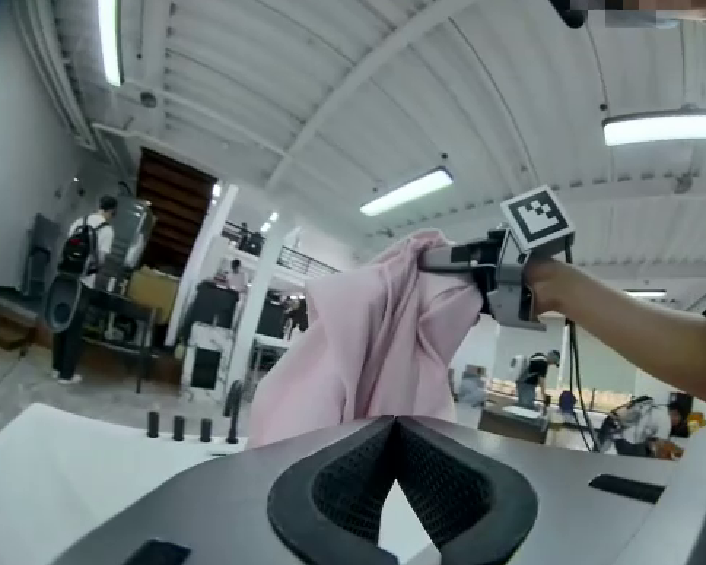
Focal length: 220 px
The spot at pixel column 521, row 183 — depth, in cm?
176.7 centimetres

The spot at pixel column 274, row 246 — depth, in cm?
308.5 centimetres

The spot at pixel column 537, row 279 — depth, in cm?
19.7 centimetres

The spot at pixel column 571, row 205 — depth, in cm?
146.3 centimetres

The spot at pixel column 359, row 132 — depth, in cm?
193.5 centimetres

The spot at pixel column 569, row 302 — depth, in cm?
17.7 centimetres

